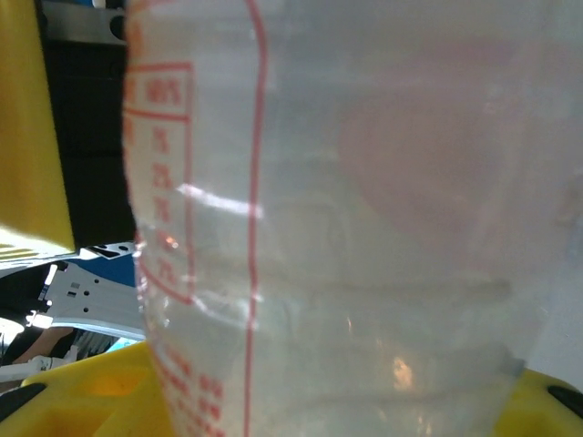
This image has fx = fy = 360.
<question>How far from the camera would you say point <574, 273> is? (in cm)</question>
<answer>Roughly 33.2cm from the viewpoint.</answer>
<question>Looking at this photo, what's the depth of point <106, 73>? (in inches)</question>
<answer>3.7in or so.</answer>
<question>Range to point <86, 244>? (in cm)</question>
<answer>I'd say 10.0cm.</answer>
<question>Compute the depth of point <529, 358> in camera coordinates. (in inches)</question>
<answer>Somewhere near 12.9in.</answer>
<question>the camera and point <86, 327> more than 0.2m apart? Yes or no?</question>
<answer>yes</answer>
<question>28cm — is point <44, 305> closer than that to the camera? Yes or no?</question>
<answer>no</answer>
